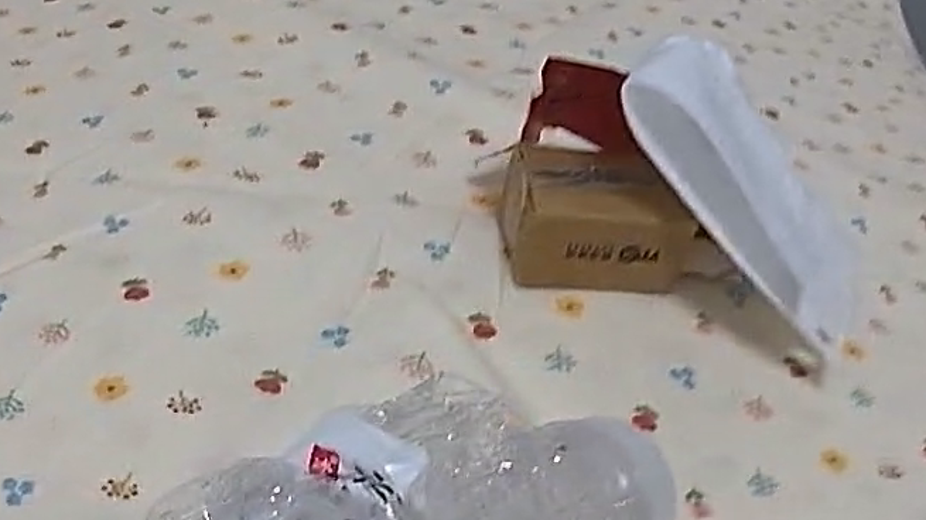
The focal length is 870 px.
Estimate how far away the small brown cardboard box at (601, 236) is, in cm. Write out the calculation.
Real size: about 3.6 cm
Edges: (599, 288), (606, 155)
Apparent size = sqrt((606 - 599)^2 + (288 - 155)^2) = 133 px
Depth = focal length * real size / apparent size = 870 * 3.6 / 133 = 23.5 cm
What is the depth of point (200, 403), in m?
0.188
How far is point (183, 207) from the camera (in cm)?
23.1
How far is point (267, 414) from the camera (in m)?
0.189
